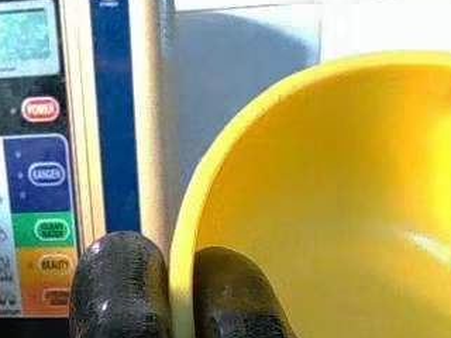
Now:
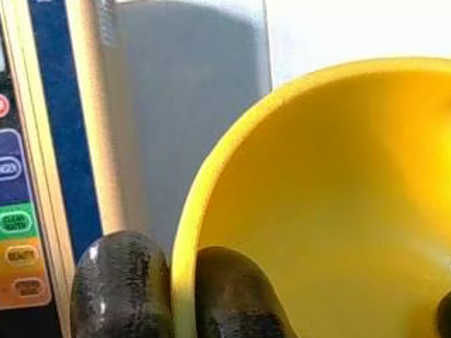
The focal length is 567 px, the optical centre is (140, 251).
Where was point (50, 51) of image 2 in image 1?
[107, 58]
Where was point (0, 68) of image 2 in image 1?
[55, 71]
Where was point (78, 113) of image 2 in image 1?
[129, 124]
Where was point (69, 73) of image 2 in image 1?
[125, 83]
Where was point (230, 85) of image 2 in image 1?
hidden
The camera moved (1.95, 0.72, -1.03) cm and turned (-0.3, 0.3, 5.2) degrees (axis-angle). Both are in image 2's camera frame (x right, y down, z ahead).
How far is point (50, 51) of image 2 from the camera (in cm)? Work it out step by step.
Same point in image 1: (107, 58)
Lens distortion: small
Without the rotation = (107, 58) rotated by (0.3, -0.3, -5.2) degrees = (86, 59)
Shift in x = 86 - 50 = 36 px
Pixels from centre = 86 - 140 = -54 px
Depth = (focal length · move right - pixels from centre · move ahead) / shift = (567 · 1.95 - (-54) · (-1.03)) / 36 = (1105.65 - 55.62) / 36 = 1050.03 / 36 = 29.2 cm
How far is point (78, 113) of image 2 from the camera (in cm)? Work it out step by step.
Same point in image 1: (129, 124)
Lens distortion: small
Without the rotation = (129, 124) rotated by (0.3, -0.3, -5.2) degrees = (114, 123)
Shift in x = 114 - 78 = 36 px
Pixels from centre = 114 - 140 = -26 px
Depth = (focal length · move right - pixels from centre · move ahead) / shift = (567 · 1.95 - (-26) · (-1.03)) / 36 = (1105.65 - 26.78) / 36 = 1078.87 / 36 = 30.0 cm
